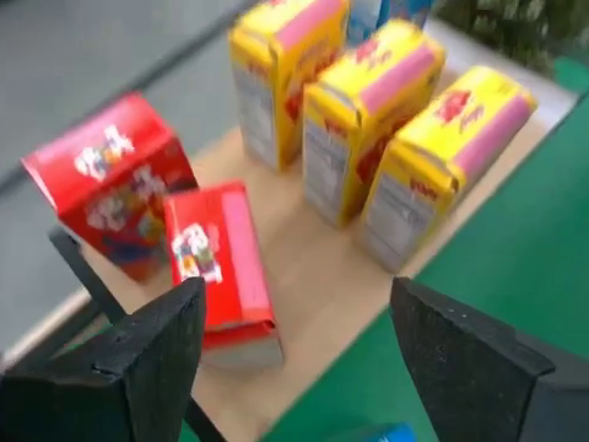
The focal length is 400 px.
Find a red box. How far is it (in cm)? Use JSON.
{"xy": [106, 171], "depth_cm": 19.7}
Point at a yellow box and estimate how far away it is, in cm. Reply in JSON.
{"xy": [444, 149], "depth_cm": 18.3}
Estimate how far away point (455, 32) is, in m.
0.385
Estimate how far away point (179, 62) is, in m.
1.765
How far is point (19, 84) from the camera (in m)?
1.792
